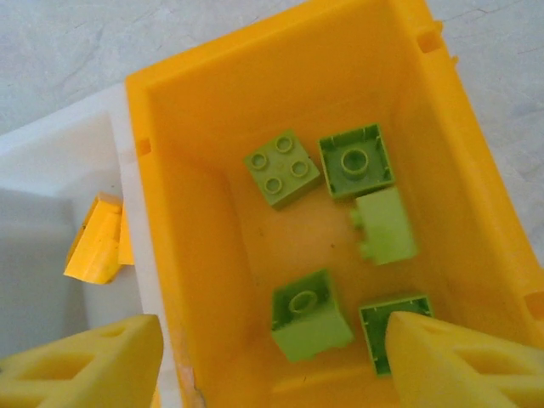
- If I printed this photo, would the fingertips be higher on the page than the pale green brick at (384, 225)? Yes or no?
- No.
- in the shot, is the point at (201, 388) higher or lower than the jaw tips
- The point at (201, 388) is lower in the shot.
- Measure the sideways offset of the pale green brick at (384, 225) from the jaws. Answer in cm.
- Around 5.0 centimetres to the right.
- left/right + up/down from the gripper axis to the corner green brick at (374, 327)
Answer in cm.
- It's 4.8 centimetres to the right and 4.6 centimetres down in the gripper's frame.
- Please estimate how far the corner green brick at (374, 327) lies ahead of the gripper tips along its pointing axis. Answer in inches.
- 1.8 inches more.
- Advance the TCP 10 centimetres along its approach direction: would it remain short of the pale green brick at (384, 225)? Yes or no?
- no
